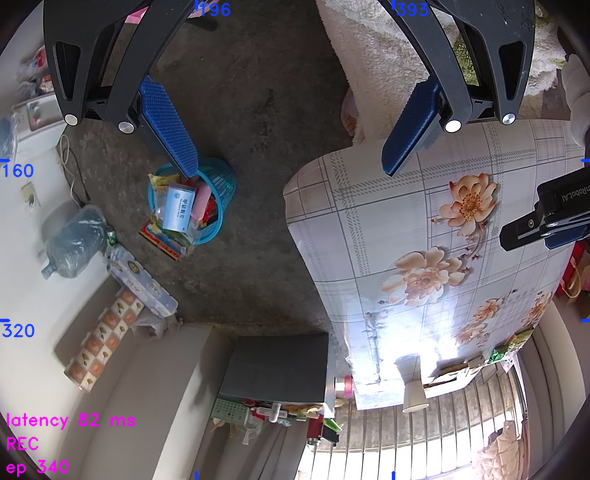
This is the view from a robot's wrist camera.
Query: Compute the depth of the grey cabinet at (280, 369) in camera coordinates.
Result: 101.3 cm.
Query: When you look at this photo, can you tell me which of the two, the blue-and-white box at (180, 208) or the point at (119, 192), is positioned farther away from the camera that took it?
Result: The point at (119, 192).
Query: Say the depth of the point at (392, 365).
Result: 41.7 cm.
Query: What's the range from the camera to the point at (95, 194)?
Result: 88.3 cm.
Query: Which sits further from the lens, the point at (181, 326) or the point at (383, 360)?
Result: The point at (181, 326).
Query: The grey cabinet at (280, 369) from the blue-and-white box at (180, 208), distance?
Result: 91.9 cm.
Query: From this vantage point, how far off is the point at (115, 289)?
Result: 115.5 cm.
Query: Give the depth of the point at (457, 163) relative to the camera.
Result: 18.6 cm.
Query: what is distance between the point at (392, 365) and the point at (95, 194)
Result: 146.1 cm.
